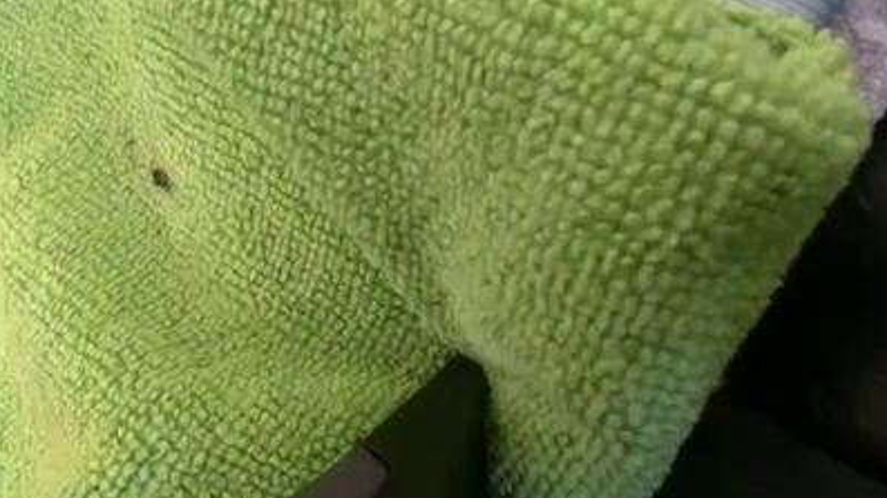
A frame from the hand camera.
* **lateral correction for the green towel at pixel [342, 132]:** left
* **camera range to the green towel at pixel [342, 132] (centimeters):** 9.4
